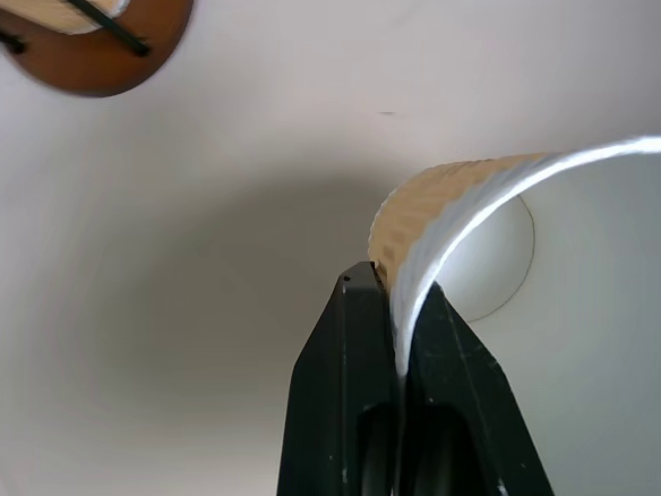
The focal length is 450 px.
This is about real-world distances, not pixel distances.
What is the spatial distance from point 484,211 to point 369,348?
0.025 m

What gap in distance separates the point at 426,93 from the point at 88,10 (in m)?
0.139

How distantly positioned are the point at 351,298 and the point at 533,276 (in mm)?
117

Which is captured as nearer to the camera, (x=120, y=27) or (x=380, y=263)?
(x=380, y=263)

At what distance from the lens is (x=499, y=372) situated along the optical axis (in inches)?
2.46

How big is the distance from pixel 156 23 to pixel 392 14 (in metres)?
0.106

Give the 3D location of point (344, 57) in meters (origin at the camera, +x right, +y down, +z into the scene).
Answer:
(0.006, -0.086, 0.198)

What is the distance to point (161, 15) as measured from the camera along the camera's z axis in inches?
7.76

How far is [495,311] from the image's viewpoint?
0.569 ft

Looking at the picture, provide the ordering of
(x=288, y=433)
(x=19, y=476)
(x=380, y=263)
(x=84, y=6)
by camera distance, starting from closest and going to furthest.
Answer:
1. (x=288, y=433)
2. (x=380, y=263)
3. (x=84, y=6)
4. (x=19, y=476)

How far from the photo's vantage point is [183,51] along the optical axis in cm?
20.5

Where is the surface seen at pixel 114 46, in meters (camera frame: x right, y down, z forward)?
(-0.098, -0.092, 0.200)

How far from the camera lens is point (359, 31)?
0.197 meters

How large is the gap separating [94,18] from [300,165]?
10.0 centimetres

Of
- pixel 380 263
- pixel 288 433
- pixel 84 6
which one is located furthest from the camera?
pixel 84 6

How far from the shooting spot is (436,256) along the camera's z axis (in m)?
0.065

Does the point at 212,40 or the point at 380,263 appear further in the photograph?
the point at 212,40

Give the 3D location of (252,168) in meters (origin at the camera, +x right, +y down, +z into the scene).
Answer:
(-0.036, -0.037, 0.205)

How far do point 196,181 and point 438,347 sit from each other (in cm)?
17.0

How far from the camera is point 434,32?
19.4 cm

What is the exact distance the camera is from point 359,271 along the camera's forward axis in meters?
0.084

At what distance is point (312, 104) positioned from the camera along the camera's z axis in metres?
0.201

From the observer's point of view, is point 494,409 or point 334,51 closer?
point 494,409
